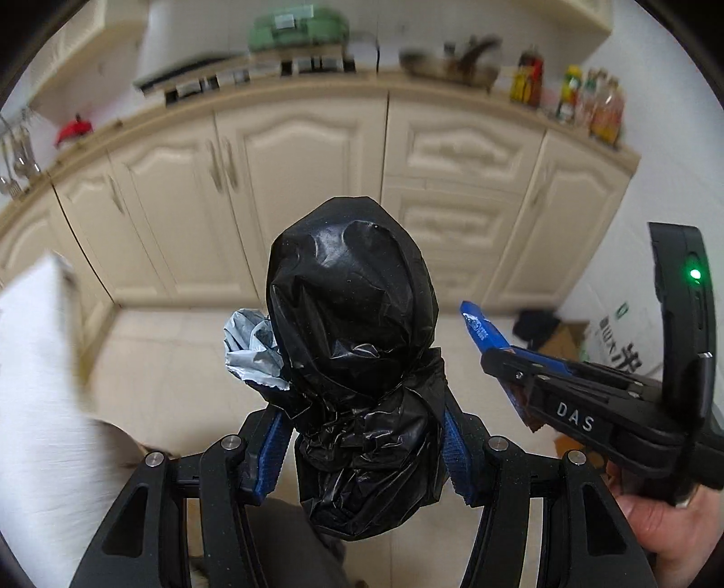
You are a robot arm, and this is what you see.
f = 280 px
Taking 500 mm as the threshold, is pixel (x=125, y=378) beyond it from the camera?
yes
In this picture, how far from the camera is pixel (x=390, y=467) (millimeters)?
89 mm
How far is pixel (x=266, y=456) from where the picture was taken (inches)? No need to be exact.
3 in
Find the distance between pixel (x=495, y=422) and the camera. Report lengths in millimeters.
793 mm
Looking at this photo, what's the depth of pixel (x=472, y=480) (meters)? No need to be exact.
0.07 m
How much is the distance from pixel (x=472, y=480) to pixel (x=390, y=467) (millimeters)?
32 mm
